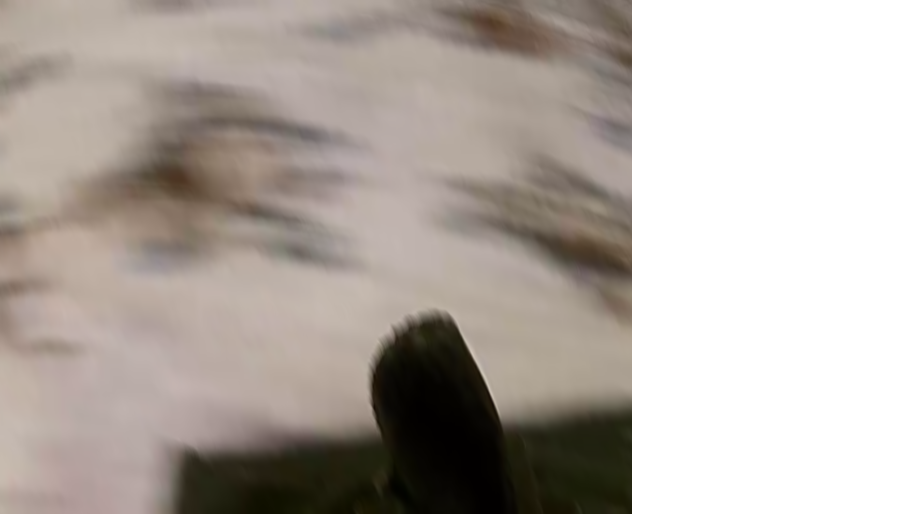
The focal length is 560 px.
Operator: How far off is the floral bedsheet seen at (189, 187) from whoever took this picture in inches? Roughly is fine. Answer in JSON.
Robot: {"answer_in": 15}
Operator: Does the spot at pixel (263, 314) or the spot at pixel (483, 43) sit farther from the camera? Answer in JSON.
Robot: {"answer": "spot at pixel (483, 43)"}
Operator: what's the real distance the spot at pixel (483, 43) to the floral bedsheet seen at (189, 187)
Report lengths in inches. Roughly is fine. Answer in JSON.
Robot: {"answer_in": 16}
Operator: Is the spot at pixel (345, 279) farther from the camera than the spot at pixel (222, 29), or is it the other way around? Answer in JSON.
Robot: {"answer": "spot at pixel (222, 29)"}
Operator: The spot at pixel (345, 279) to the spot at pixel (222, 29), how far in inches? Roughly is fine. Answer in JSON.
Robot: {"answer_in": 13}
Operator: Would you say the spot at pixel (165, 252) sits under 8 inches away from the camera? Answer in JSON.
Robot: {"answer": false}
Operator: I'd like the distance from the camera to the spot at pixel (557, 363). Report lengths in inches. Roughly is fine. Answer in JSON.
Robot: {"answer_in": 14}
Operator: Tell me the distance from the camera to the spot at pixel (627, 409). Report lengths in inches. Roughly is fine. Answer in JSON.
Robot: {"answer_in": 13}
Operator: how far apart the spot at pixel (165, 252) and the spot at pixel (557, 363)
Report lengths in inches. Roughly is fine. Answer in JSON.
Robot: {"answer_in": 11}
